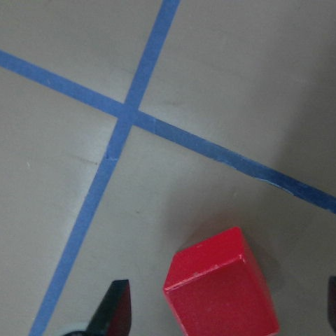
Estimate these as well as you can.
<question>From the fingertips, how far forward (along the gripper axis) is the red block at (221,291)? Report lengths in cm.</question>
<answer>about 1.2 centimeters</answer>
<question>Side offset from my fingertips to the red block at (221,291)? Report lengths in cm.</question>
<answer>left: 0.2 centimeters</answer>
